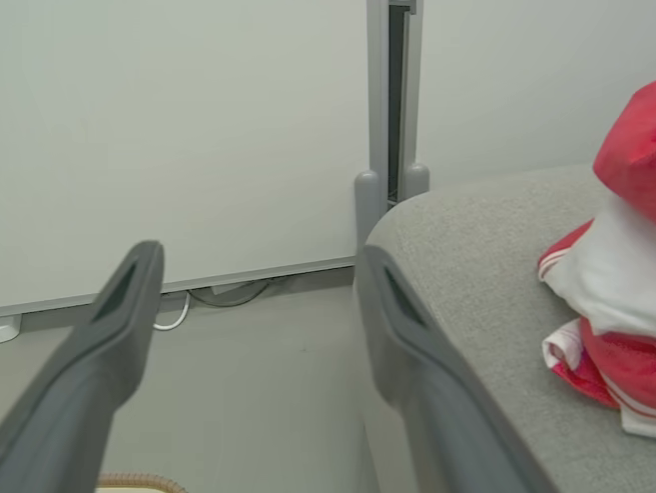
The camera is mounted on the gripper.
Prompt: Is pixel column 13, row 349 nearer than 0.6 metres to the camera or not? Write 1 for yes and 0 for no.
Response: 0

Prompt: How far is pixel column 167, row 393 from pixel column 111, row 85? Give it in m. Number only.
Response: 0.460

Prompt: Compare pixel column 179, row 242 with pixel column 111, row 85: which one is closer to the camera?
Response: pixel column 111, row 85

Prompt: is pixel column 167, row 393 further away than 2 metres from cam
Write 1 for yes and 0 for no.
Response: 0

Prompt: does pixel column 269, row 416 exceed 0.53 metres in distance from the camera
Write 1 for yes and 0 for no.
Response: 1

